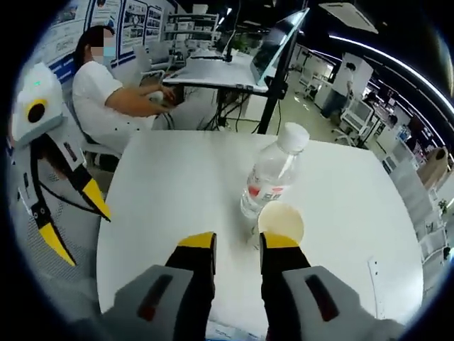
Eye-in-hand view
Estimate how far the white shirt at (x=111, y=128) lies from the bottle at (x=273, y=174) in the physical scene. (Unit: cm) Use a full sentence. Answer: The straight-line distance between the bottle at (x=273, y=174) and the white shirt at (x=111, y=128) is 62.2 centimetres.
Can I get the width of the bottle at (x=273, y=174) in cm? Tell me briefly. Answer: Width-wise, the bottle at (x=273, y=174) comes in at 5.5 centimetres.
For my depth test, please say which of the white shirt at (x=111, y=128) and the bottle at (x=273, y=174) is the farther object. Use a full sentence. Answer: From the camera's viewpoint, the farther of the white shirt at (x=111, y=128) and the bottle at (x=273, y=174) is the white shirt.
